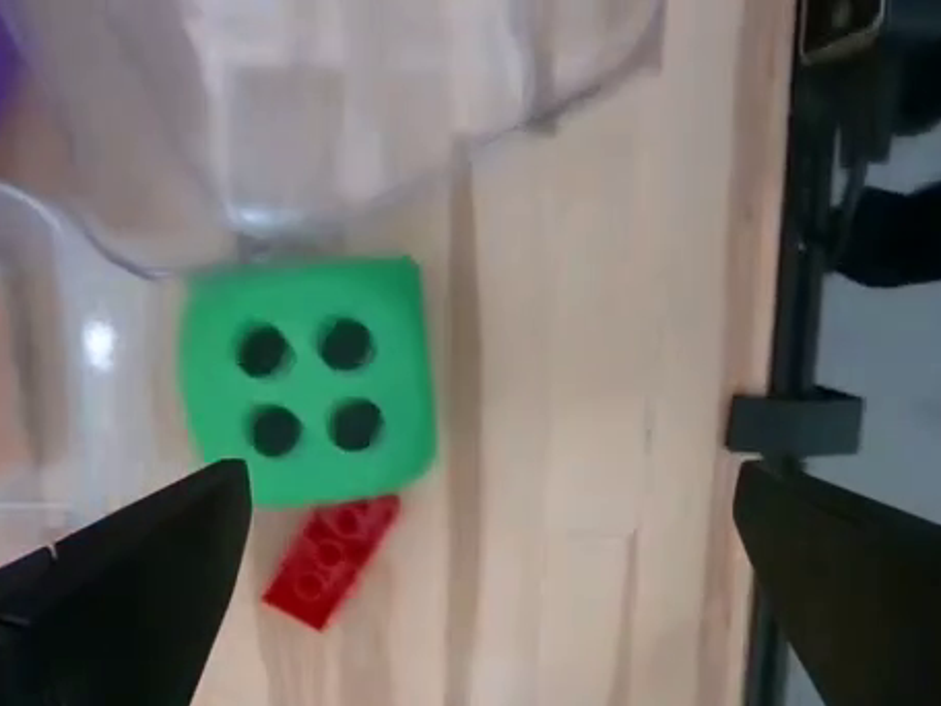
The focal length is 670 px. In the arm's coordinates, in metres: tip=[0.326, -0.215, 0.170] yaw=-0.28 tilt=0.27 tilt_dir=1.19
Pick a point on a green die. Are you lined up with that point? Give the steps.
Green die: pixel (306, 382)
Where the gripper would land: (454, 389)
Error right in the picture ≈ -0.050 m
Error up in the picture ≈ 0.010 m
Picture right, in the arm's axes = (cos(yaw), sin(yaw)) = (cos(-0.28), sin(-0.28)) = (0.961, -0.276)
Picture up, in the arm's axes = (-sin(yaw), cos(yaw)) = (0.276, 0.961)
Move = error right · picture right + error up · picture up = -0.050 · (0.961, -0.276) + 0.010 · (0.276, 0.961) = (-0.045, 0.023) m
Goal = tip + move = (0.326, -0.215) + (-0.045, 0.023) = (0.281, -0.192) m
Distance to move = √((-0.045)² + 0.023²) = 0.051 m
Lined up (within 0.02 m)? 0.051 ≥ 0.02, so no
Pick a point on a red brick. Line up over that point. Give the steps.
Red brick: pixel (329, 558)
Where the gripper would land: (454, 389)
Error right in the picture ≈ -0.054 m
Error up in the picture ≈ -0.070 m
Picture right, in the arm's axes = (cos(yaw), sin(yaw)) = (cos(-0.28), sin(-0.28)) = (0.961, -0.276)
Picture up, in the arm's axes = (-sin(yaw), cos(yaw)) = (0.276, 0.961)
Move = error right · picture right + error up · picture up = -0.054 · (0.961, -0.276) + (-0.070) · (0.276, 0.961) = (-0.071, -0.052) m
Goal = tip + move = (0.326, -0.215) + (-0.071, -0.052) = (0.255, -0.267) m
Distance to move = √((-0.071)² + (-0.052)²) = 0.088 m
Lined up to begin with (within 0.02 m)? 0.088 ≥ 0.02, so no
